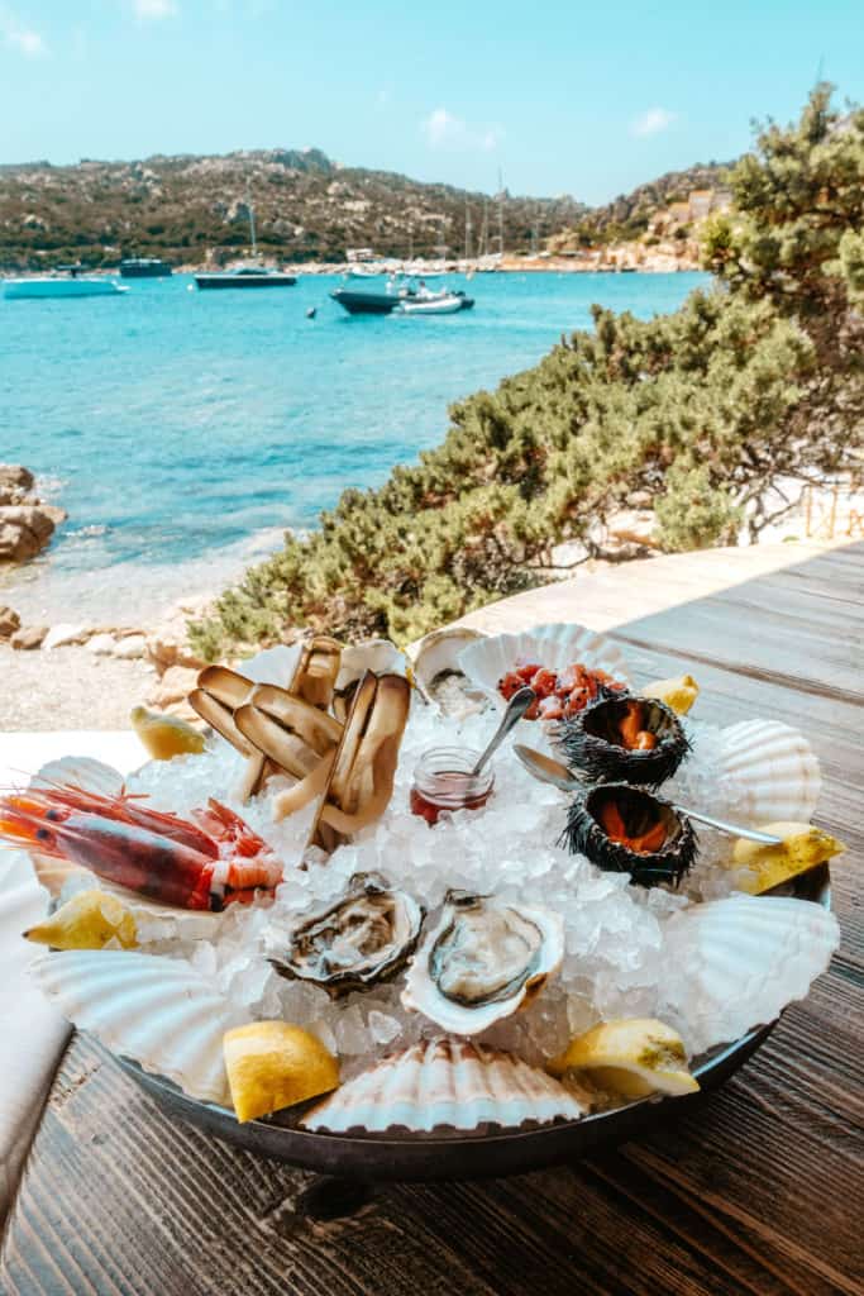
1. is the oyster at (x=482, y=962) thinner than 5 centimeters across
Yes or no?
No
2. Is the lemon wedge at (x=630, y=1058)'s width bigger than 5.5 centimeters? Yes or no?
No
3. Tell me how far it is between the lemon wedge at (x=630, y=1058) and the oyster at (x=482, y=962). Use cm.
About 9.6 centimeters
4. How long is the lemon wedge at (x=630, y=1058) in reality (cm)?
About 6.6 centimeters
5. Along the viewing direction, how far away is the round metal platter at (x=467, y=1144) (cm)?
About 45.2 centimeters
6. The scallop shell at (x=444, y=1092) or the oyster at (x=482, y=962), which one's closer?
The scallop shell
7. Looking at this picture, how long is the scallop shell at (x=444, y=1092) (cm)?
About 12.0 centimeters
